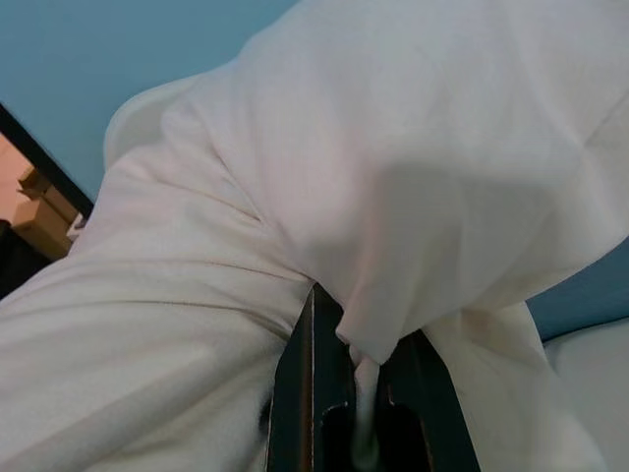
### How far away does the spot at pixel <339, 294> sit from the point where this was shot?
Approx. 7.5 cm

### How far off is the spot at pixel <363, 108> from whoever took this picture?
Approx. 7.0 cm

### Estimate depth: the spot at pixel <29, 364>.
Approx. 7.8 cm

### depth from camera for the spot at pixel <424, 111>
Approx. 6.7 cm

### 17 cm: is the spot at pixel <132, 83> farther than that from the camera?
Yep

